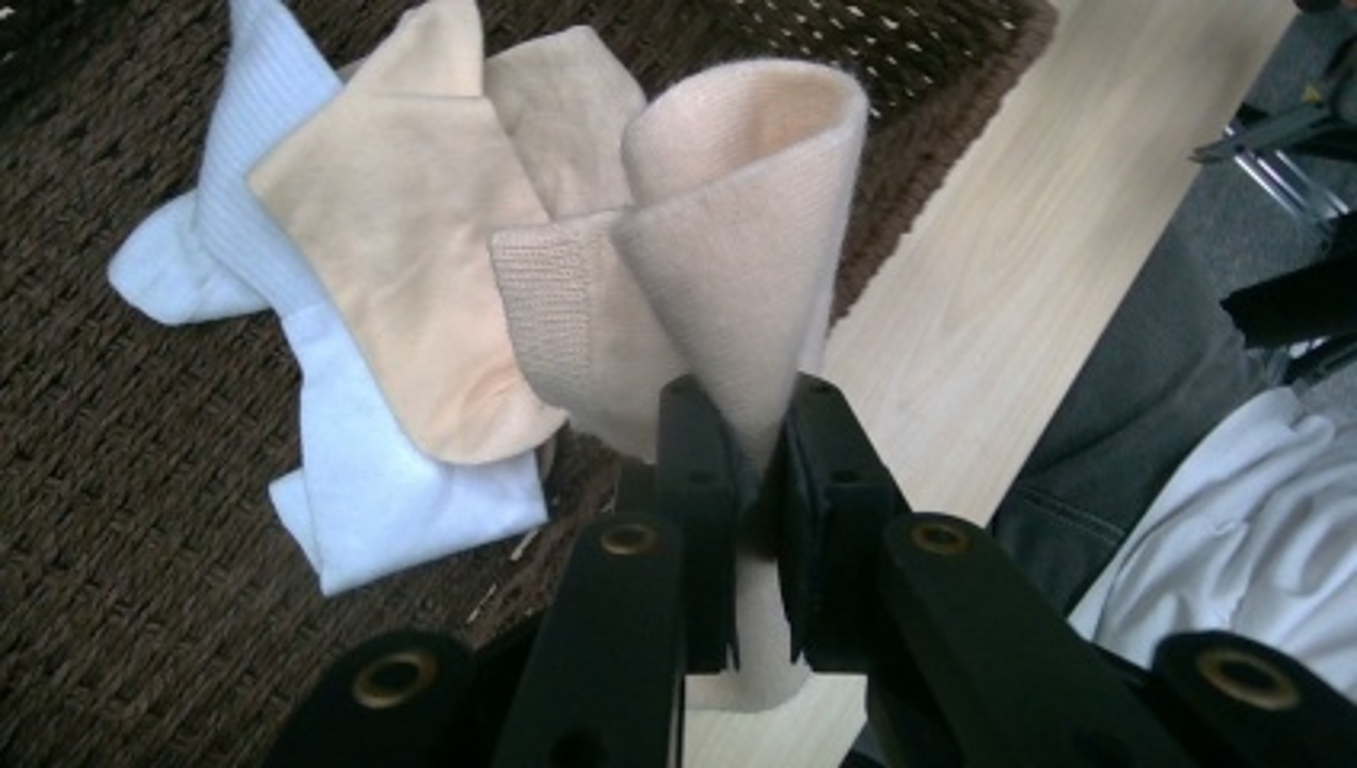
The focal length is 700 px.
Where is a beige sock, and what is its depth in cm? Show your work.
Pixel: (388, 187)
Edges: (357, 76), (484, 459)
Size in the image = sqrt((484 - 357)**2 + (459 - 76)**2) = 404 px
Actual size ~ 12.7 cm
Depth = focal length * actual size / size in the image = 700 * 12.7 / 404 = 22.0 cm
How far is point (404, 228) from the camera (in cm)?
22.9
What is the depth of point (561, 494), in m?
0.273
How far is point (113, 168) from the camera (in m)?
0.239
